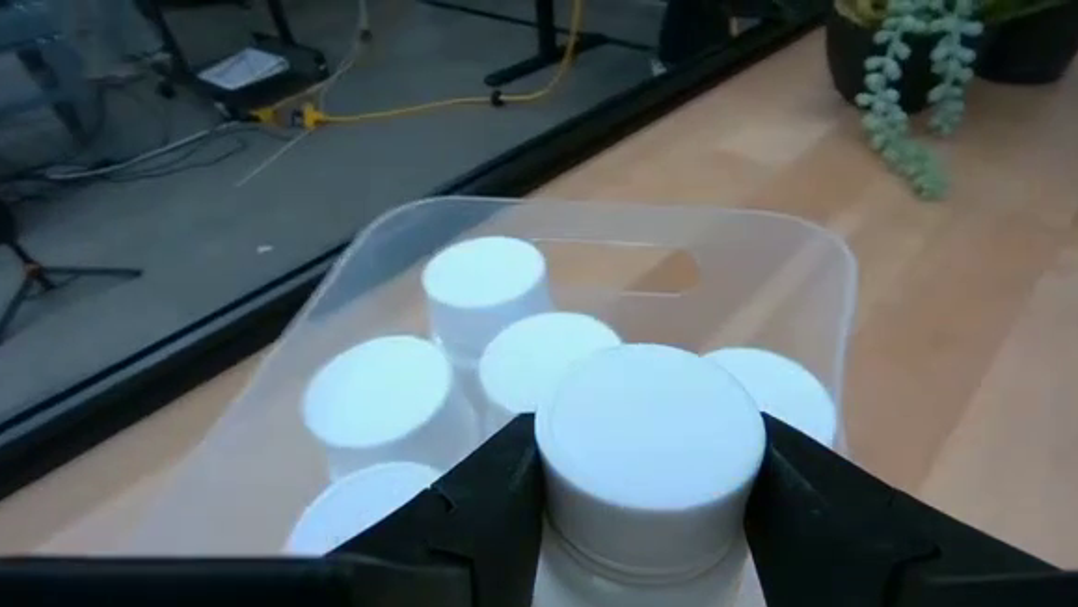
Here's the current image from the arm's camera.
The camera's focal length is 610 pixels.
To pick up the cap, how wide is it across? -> 3.3 cm, roughly.
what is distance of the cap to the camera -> 8.7 cm from the camera.
